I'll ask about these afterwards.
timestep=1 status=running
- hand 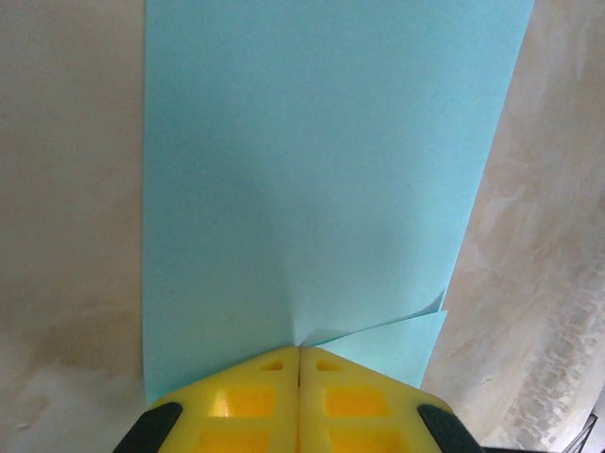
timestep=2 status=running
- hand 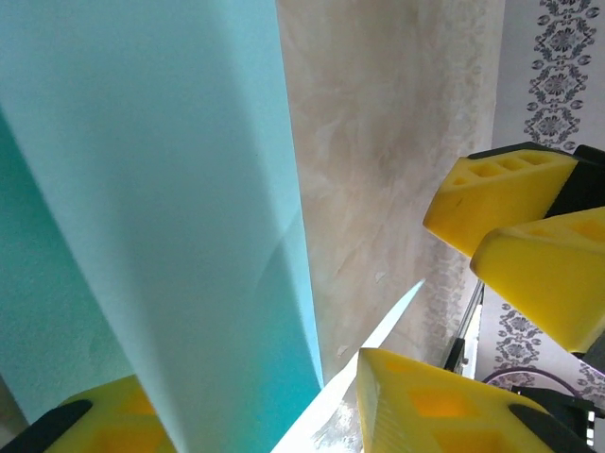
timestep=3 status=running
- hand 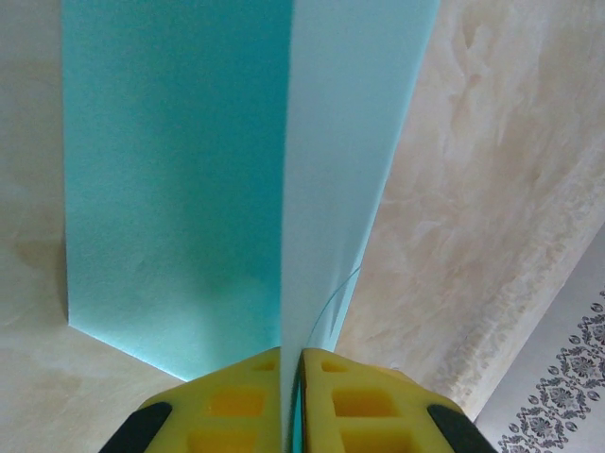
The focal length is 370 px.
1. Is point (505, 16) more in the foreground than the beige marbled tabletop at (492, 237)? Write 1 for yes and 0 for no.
1
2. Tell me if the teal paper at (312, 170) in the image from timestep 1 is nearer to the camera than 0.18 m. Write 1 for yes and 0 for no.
1
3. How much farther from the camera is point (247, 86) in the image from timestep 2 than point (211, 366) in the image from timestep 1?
0.031 m
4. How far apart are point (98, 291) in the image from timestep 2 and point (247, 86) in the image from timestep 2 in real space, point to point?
~0.069 m
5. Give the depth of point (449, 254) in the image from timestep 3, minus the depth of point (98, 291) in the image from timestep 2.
0.131 m
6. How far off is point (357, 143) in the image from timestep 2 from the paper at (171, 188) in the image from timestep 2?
~0.108 m
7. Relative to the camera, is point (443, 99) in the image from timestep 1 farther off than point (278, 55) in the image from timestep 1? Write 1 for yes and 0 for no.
1
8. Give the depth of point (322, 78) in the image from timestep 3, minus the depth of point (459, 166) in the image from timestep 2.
-0.066 m
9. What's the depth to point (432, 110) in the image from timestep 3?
~0.135 m
